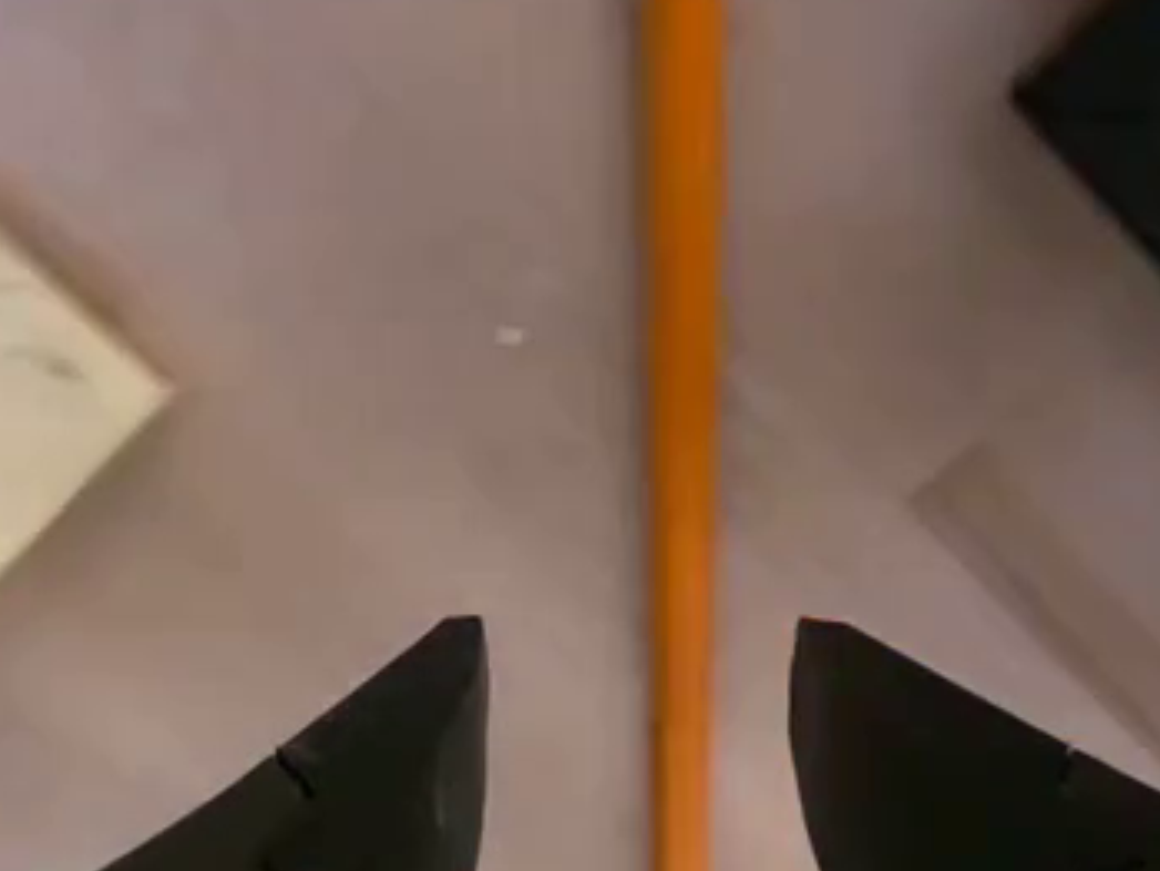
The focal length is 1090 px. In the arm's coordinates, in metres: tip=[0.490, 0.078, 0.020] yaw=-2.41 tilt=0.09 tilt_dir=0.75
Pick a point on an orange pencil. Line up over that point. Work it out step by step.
Orange pencil: pixel (679, 467)
Spot straight below the gripper: (662, 567)
Offset right in the image ≈ 0.001 m
Offset up in the image ≈ 0.013 m
Image right, in the arm's axes = (cos(yaw), sin(yaw)) = (cos(-2.41), sin(-2.41)) = (-0.744, -0.668)
Image up, in the arm's axes = (-sin(yaw), cos(yaw)) = (0.668, -0.744)
Move = offset right * image right + offset up * image up = 0.001 * (-0.744, -0.668) + 0.013 * (0.668, -0.744) = (0.008, -0.010) m
New position = tip + move = (0.490, 0.078) + (0.008, -0.010) = (0.498, 0.068) m
Length of the move = sqrt(0.008^2 + (-0.010)^2) = 0.013 m
Lined up already (within 0.02 m)? 0.013 < 0.02, so yes
